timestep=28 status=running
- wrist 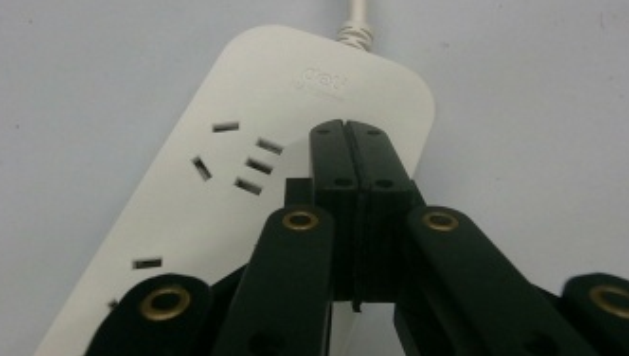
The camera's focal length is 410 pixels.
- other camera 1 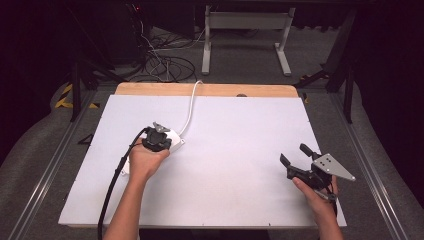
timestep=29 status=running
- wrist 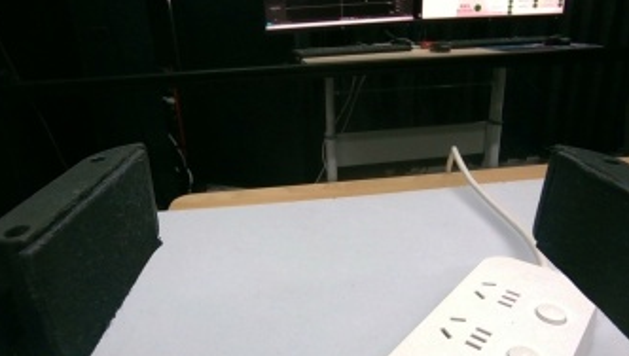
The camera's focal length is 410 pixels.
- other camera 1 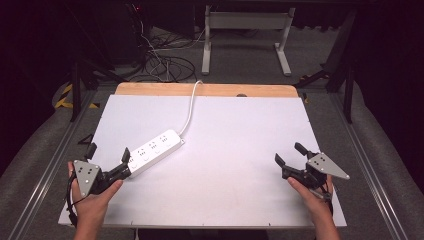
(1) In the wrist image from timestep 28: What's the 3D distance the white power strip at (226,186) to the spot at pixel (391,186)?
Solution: Straight line: 4.9 cm.
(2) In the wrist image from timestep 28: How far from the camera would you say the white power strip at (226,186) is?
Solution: The depth is 11.2 cm.
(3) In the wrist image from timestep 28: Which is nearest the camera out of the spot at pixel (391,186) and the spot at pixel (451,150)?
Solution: Should be the spot at pixel (391,186).
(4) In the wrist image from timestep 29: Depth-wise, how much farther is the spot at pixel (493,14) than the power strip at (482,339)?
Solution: 154.6 cm behind.
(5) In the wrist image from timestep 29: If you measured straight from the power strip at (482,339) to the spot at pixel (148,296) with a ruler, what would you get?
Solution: Best guess: 23.2 cm.
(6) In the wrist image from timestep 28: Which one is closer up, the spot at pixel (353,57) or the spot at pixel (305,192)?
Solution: The spot at pixel (305,192) is in front.
